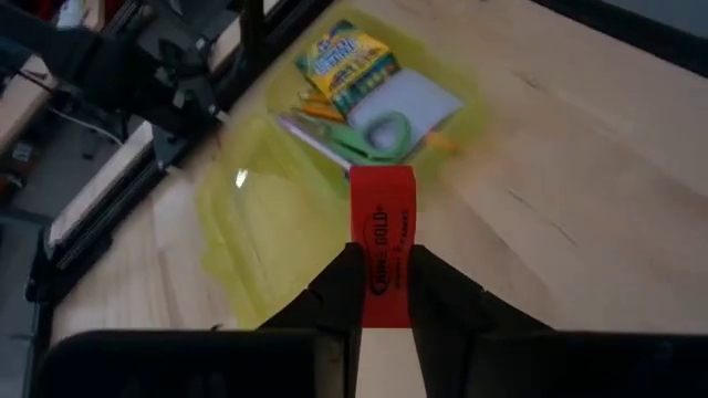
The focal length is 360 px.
Q: Depth of the surface at column 689, row 325 minus depth of the surface at column 426, row 346 (mm)? Leave out the unit.
A: 94
Q: Quick one: the surface at column 208, row 324 nearer the lens than the surface at column 523, row 236?
A: no
Q: Judging from the image, how far is the surface at column 299, row 23 from the surface at column 242, row 191 (mm)? Leave out the unit.
A: 242
Q: Need depth of the surface at column 602, row 86 from the camera. (in mm) Leave out the unit.
A: 245
Q: Can you tell how far the surface at column 242, row 191 is from the camera (mm)? Leave out the unit.
A: 417
